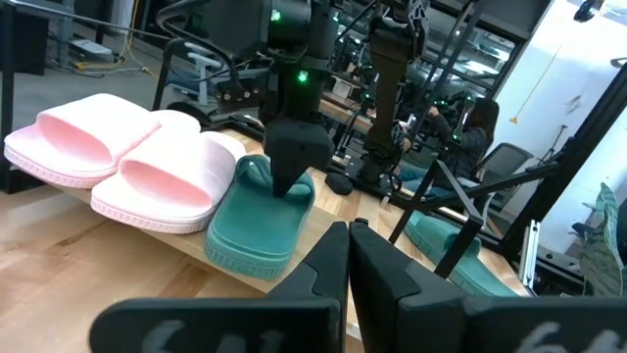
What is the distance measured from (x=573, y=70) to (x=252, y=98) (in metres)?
4.26

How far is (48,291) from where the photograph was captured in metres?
0.24

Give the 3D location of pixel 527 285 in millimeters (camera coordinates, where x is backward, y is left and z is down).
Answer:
(-644, -433, 217)

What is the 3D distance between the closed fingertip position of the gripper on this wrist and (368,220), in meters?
0.53

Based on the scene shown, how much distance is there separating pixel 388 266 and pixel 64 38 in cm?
363.0

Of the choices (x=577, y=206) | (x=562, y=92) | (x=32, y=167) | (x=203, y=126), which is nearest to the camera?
(x=32, y=167)

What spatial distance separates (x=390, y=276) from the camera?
0.07 m

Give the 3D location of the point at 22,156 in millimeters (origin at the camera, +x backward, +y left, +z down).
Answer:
(-269, 252, -20)

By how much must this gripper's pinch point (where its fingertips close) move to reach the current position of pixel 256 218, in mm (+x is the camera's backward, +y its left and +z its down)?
(-195, 68, 18)

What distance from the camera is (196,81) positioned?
242.3 cm

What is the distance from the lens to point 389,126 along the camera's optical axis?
0.63 meters

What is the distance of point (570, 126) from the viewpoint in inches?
136.02

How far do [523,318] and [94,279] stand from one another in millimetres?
321

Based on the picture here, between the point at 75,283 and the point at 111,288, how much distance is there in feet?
0.08

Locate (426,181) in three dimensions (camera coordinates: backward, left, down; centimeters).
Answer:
(-41.8, -14.5, 0.3)

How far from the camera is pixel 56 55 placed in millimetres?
2698

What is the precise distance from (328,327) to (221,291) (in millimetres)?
303

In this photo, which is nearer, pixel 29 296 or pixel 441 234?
pixel 29 296

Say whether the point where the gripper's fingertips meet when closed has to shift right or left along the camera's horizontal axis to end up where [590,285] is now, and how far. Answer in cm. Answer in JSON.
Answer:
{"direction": "right", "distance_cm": 27.2}

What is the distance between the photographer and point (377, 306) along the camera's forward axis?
71 millimetres

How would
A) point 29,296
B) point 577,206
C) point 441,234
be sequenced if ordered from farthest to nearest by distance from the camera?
point 577,206 > point 441,234 > point 29,296

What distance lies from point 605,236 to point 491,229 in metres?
0.54

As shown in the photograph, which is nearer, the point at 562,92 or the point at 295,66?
the point at 295,66

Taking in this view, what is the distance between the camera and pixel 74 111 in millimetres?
316

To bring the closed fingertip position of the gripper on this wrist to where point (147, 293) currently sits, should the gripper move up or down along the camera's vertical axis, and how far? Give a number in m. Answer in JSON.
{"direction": "down", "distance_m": 0.080}

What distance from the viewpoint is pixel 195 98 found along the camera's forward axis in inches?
96.69

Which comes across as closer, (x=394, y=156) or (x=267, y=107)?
(x=267, y=107)
